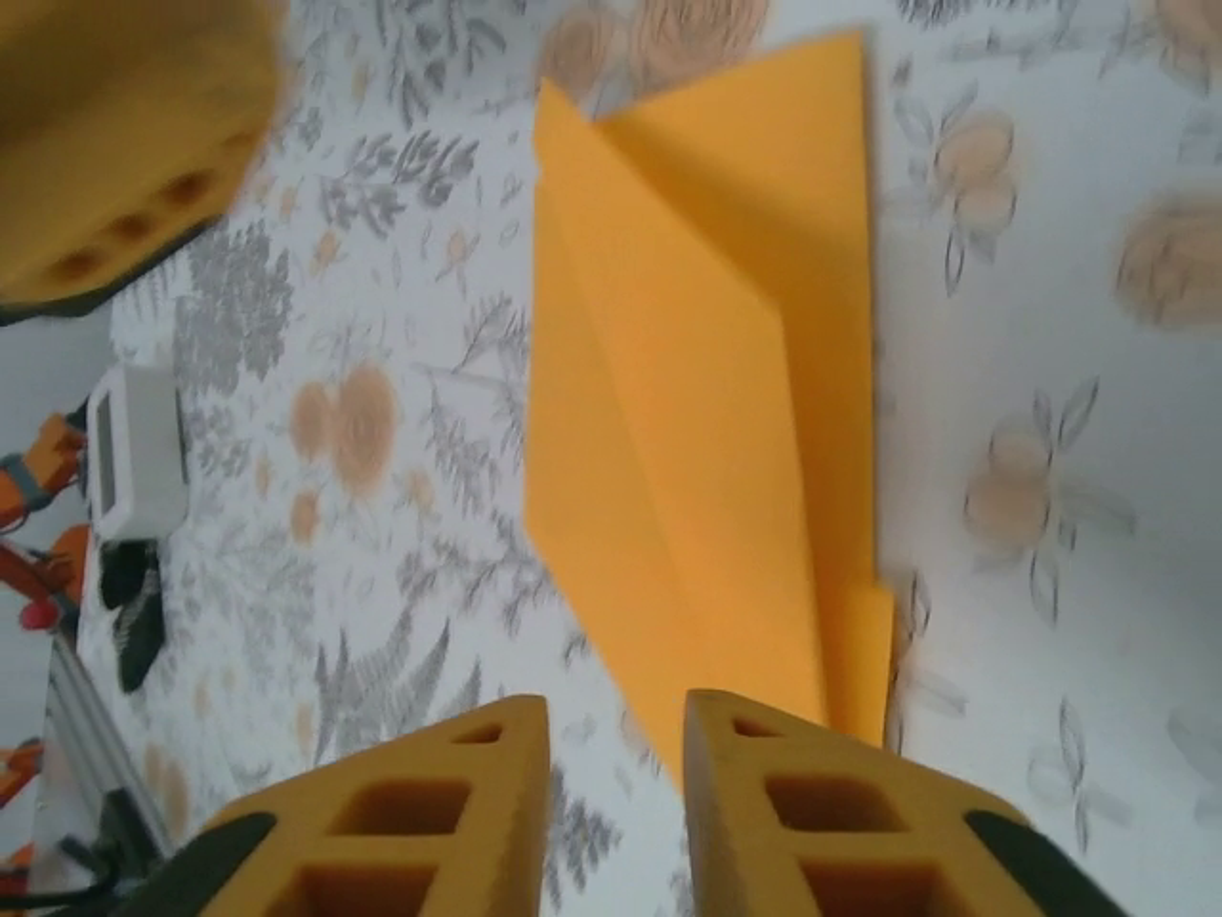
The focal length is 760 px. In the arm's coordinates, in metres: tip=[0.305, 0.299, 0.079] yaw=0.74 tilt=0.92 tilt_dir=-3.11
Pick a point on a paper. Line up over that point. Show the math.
Paper: pixel (701, 444)
Going straight down, the gripper lands at: (832, 670)
Offset right in the image ≈ -0.025 m
Offset up in the image ≈ 0.041 m
Image right, in the arm's axes = (cos(yaw), sin(yaw)) = (cos(0.74), sin(0.74)) = (0.738, 0.674)
Image up, in the arm's axes = (-sin(yaw), cos(yaw)) = (-0.674, 0.738)
Move = offset right × image right + offset up × image up = -0.025 × (0.738, 0.674) + 0.041 × (-0.674, 0.738) = (-0.046, 0.013) m
Goal = tip + move = (0.305, 0.299) + (-0.046, 0.013) = (0.259, 0.312) m
Length of the move = √((-0.046)² + 0.013²) = 0.048 m
Lined up to begin with (within 0.02 m)? 0.048 ≥ 0.02, so no
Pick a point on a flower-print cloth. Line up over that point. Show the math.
Flower-print cloth: pixel (363, 593)
Going straight down, the gripper lands at: (832, 670)
Offset right in the image ≈ -0.185 m
Offset up in the image ≈ 0.001 m
Image right, in the arm's axes = (cos(yaw), sin(yaw)) = (cos(0.74), sin(0.74)) = (0.738, 0.674)
Image up, in the arm's axes = (-sin(yaw), cos(yaw)) = (-0.674, 0.738)
Move = offset right × image right + offset up × image up = -0.185 × (0.738, 0.674) + 0.001 × (-0.674, 0.738) = (-0.137, -0.124) m
Goal = tip + move = (0.305, 0.299) + (-0.137, -0.124) = (0.168, 0.175) m
Length of the move = √((-0.137)² + (-0.124)²) = 0.185 m
Lined up to begin with (within 0.02 m)? 0.185 ≥ 0.02, so no
